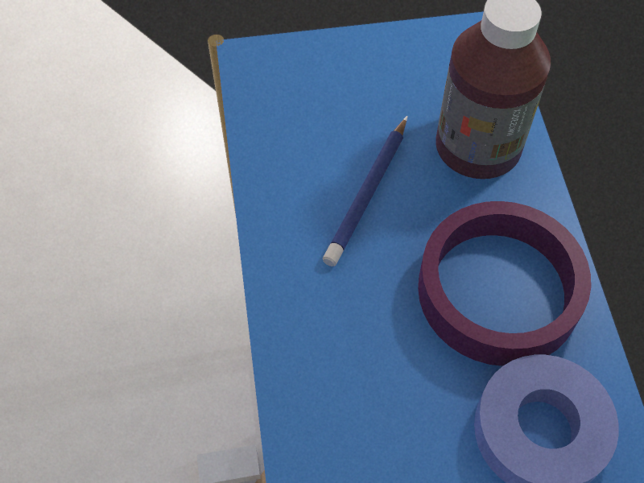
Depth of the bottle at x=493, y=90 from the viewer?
477 millimeters

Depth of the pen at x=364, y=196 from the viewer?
530 millimeters

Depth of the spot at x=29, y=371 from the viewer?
1045 millimeters

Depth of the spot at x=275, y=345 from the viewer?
489 millimeters

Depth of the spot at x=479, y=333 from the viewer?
466 millimeters

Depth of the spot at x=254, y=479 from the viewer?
977 millimeters

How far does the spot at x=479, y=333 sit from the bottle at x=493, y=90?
133 millimeters

